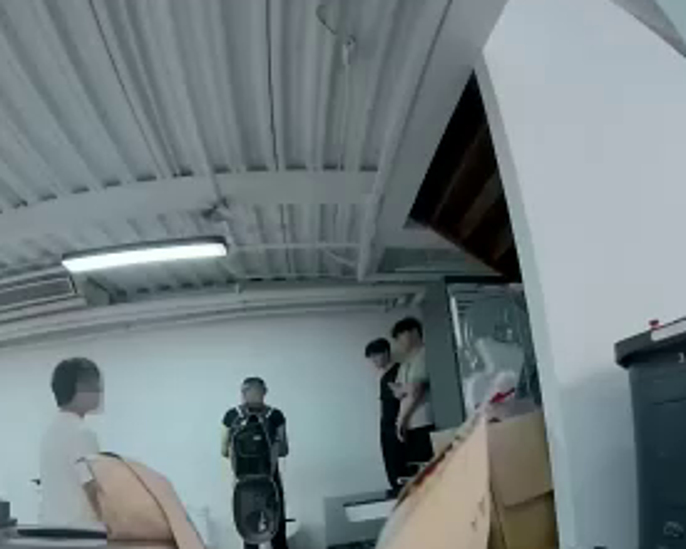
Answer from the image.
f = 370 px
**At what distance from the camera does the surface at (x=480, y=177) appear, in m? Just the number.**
2.40

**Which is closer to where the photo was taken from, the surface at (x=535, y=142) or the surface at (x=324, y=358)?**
surface at (x=535, y=142)

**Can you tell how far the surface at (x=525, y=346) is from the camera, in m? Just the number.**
1.89

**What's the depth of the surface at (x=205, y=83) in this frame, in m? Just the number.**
1.99

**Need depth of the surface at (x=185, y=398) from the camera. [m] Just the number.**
3.47

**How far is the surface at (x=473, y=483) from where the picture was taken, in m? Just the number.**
0.07

